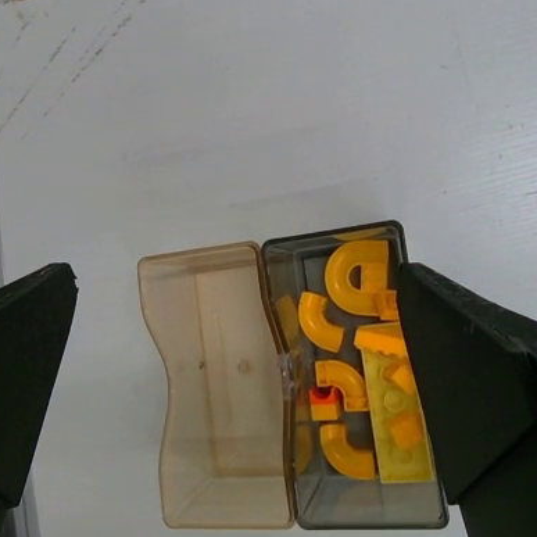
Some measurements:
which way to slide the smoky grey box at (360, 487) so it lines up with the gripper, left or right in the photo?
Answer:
Left.
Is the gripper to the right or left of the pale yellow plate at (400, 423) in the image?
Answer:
Left.
